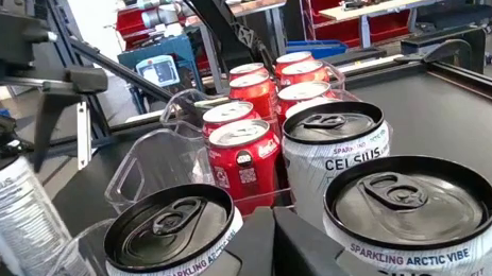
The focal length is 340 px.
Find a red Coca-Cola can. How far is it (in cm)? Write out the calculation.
Location: (234, 110)
Opposite edges: (203, 126), (253, 106)
Span in pixels = √((253 - 203)² + (126 - 106)²) = 54 px
True span ≈ 5.5 cm
Distance = focal length · true span / span in pixels = 340 · 5.5 / 54 = 34.6 cm
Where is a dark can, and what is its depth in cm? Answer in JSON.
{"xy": [413, 217], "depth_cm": 10.9}
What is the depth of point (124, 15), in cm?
339.8
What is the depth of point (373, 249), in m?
0.103
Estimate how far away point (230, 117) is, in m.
0.336
